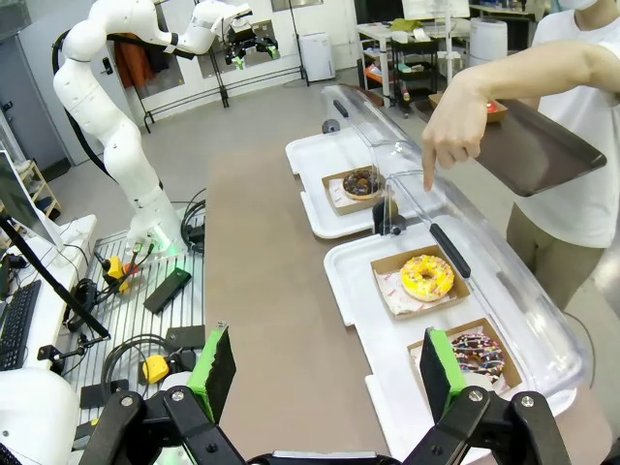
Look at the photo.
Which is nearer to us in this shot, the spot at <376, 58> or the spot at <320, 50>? the spot at <376, 58>
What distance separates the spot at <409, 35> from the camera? ~8.4 ft
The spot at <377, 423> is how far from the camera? ~1.5 ft
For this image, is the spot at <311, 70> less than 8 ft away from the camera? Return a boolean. false
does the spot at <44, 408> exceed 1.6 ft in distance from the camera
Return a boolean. false
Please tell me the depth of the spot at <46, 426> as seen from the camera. ~0.9 ft
